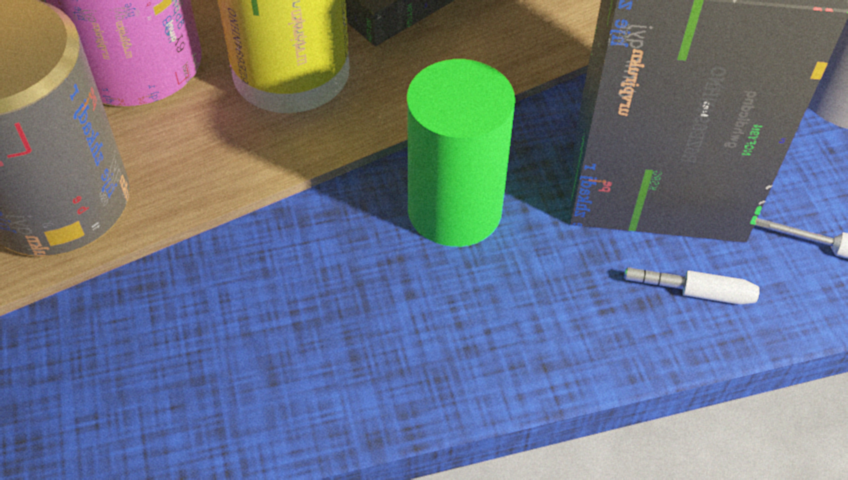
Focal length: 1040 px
farther target (the spot at (380, 26), the cylinder seen at (458, 150)) ... the spot at (380, 26)
farther target (the plug seen at (700, 285), the spot at (627, 32)) ... the plug seen at (700, 285)
farther target (the spot at (602, 68), the spot at (172, 81)) ... the spot at (172, 81)
